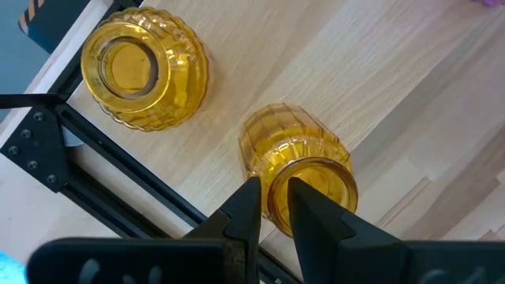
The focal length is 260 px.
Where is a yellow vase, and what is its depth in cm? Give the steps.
Location: (144, 62)
Endpoints: (101, 24), (191, 113)
Size in the image = √((191 − 101)² + (113 − 24)²) = 127 px
Actual size ≈ 5.5 cm
Depth = focal length × actual size ÷ size in the image = 260 × 5.5 ÷ 127 = 11.3 cm
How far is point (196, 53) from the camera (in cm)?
13.0
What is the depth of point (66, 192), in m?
0.236
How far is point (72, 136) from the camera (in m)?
0.227
